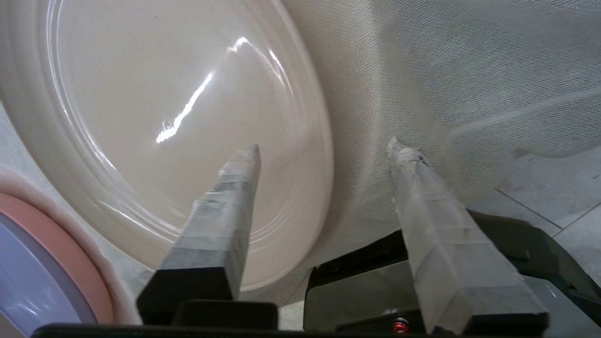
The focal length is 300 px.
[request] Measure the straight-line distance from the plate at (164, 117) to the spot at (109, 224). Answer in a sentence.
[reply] A straight line from the plate at (164, 117) to the spot at (109, 224) would be 86 mm long.
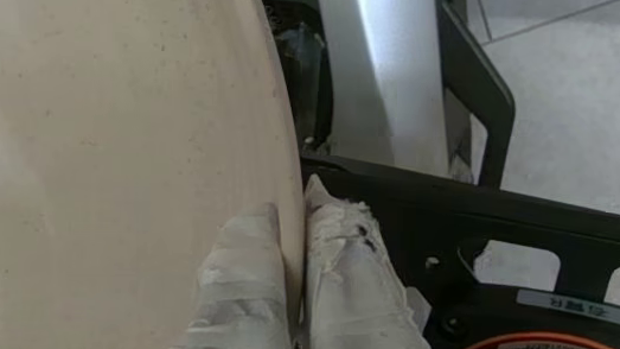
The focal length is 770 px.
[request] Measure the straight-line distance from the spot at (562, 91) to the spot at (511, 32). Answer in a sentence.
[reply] A straight line from the spot at (562, 91) to the spot at (511, 32) would be 79 mm long.
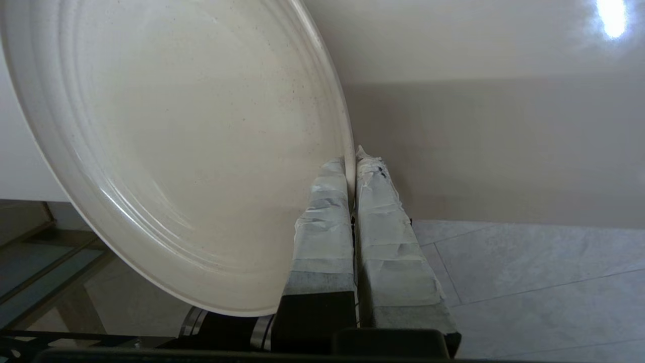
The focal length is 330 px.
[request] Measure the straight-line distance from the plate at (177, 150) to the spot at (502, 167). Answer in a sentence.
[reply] A straight line from the plate at (177, 150) to the spot at (502, 167) would be 201 mm long.
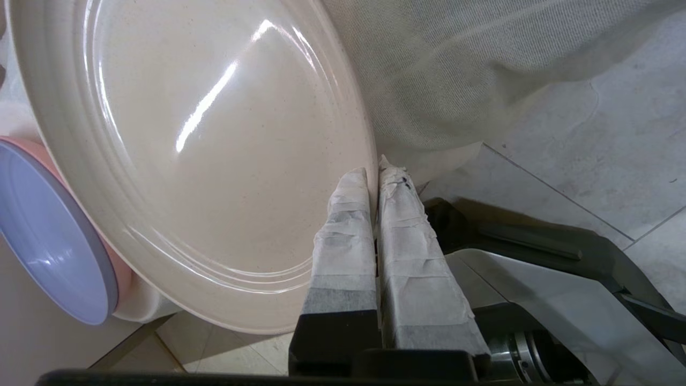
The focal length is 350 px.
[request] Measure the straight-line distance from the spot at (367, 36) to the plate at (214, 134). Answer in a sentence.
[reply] A straight line from the spot at (367, 36) to the plate at (214, 134) would be 94 mm long.
